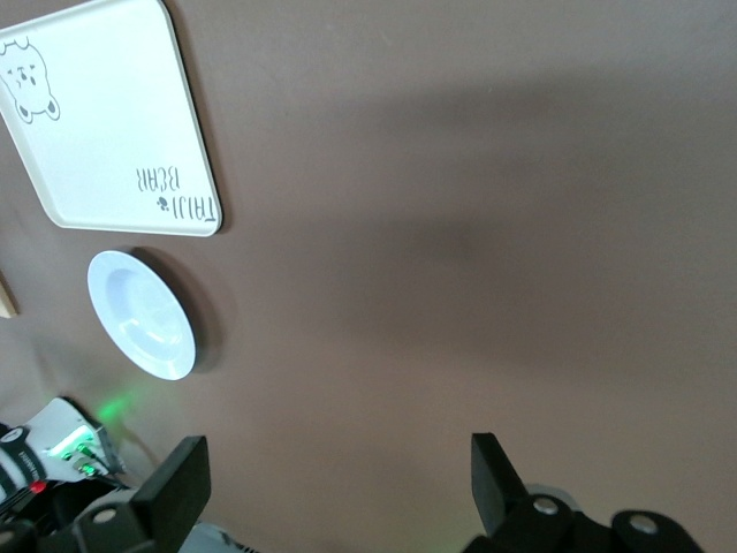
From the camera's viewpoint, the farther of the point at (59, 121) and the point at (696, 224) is the point at (59, 121).
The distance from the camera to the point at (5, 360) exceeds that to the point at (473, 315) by 69.0 centimeters.
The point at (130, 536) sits 9.5 centimeters from the camera.
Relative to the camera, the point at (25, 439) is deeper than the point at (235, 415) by 23.4 centimeters.
